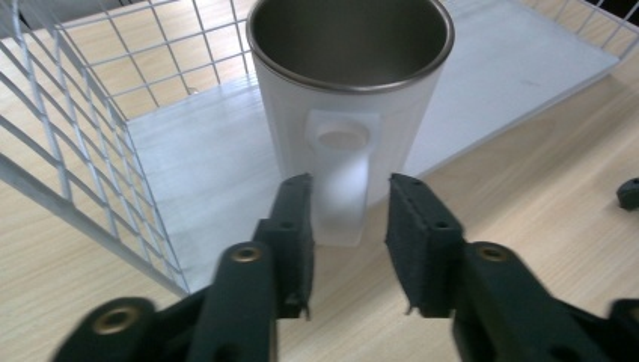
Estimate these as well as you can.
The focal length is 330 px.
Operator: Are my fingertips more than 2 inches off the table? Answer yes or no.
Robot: Yes
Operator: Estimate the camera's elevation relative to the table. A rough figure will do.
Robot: It's 8 inches up.
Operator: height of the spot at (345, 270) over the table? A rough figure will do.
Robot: It's 0 inches up.
